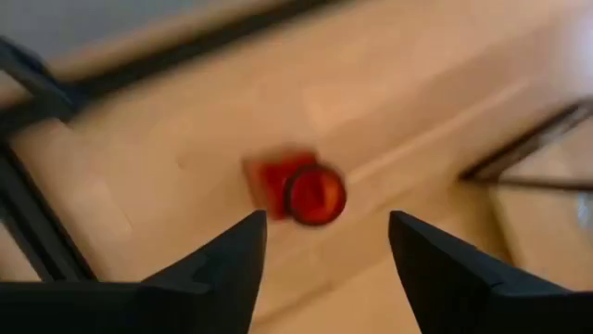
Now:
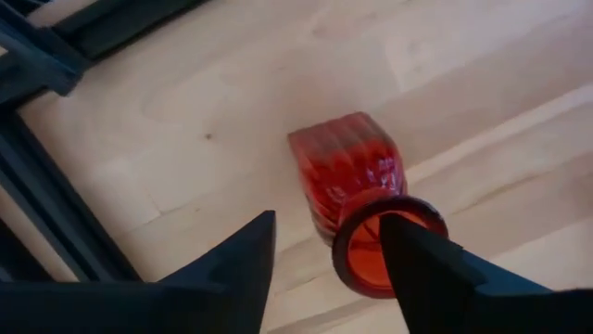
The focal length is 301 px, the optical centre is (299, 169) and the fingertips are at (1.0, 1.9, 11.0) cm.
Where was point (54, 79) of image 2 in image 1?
[59, 108]
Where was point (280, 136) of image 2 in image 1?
[235, 164]
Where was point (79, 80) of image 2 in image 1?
[77, 114]
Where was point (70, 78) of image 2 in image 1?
[72, 110]
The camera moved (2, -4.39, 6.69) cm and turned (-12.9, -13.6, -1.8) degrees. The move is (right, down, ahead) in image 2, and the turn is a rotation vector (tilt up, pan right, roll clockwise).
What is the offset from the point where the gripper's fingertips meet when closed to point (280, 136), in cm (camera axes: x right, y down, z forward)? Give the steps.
Same point in image 1: (235, 164)
Lens distortion: small
Without the rotation = (235, 164) rotated by (12.9, 13.6, 1.8) degrees = (308, 94)
Parallax in y = 94 − 136 = -42 px
Pixels from centre = 94 − 169 = -75 px
Depth = (focal length × move down − pixels from centre × move ahead) / parallax = (301 × (-4.39) − (-75) × 6.69) / (-42) = (-1321.39 − (-501.75)) / (-42) = -819.64 / (-42) = 19.5 cm
Right of the camera = (x − centre x) × depth / focal length = (280 − 299) × 19.5 / 301 = -1.2 cm
Down from the camera = (y − centre y) × depth / focal length = (136 − 169) × 19.5 / 301 = -2.1 cm
From the fingertips = (right, down, depth) − fingertips = (-1.2, -2.1, 19.5) − (1.0, 1.9, 11.0) = (-2.2, -4.0, 8.5) cm
Is that point where the fingertips would close? no
